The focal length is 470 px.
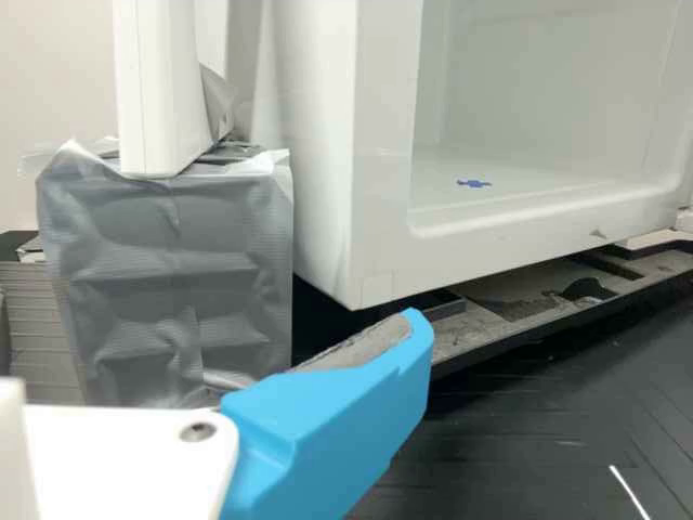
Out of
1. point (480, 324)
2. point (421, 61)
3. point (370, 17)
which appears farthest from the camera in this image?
point (421, 61)

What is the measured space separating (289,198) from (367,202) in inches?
1.51

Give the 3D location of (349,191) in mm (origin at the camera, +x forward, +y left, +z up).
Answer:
(212, 1, 31)

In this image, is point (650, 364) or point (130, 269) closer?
point (130, 269)

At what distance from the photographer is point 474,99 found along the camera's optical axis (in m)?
0.483

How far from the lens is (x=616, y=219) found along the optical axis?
325 millimetres

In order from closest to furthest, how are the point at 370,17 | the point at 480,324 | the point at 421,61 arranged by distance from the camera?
the point at 370,17 < the point at 480,324 < the point at 421,61

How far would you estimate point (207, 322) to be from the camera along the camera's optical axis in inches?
8.31

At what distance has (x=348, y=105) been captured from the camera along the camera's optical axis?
7.88 inches

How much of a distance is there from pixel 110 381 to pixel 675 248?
1.323 ft

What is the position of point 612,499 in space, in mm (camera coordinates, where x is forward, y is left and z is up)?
(197, -108, -99)

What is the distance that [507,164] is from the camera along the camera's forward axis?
1.412 ft

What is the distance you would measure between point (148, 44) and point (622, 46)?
13.89 inches

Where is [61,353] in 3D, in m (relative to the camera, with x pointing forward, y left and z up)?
(0.277, 0.168, -0.055)

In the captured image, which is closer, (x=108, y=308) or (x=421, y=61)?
(x=108, y=308)

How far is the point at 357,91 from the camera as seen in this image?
19.7 cm

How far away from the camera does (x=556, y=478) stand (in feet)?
0.676

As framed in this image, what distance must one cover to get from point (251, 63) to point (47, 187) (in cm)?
13.4

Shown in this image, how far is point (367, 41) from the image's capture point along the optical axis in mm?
192

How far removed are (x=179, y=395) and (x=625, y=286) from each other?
28.3cm

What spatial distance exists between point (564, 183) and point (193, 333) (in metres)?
0.290

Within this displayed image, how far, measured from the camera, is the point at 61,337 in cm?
28.7
